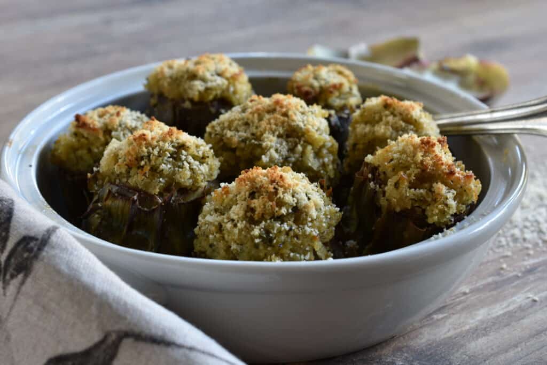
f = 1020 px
Q: what length is the golden brown crust located at [267, 218]
A: 6.2 centimetres
